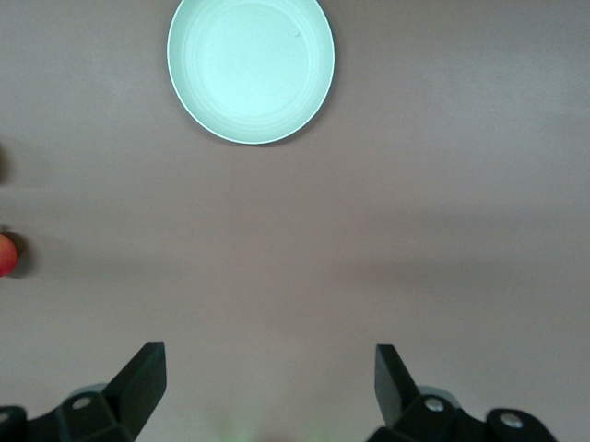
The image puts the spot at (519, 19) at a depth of 493 mm.
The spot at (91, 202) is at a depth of 553 mm.
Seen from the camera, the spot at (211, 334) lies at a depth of 610 mm.
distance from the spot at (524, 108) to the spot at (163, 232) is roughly 578 mm
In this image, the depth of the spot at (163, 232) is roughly 565 mm.
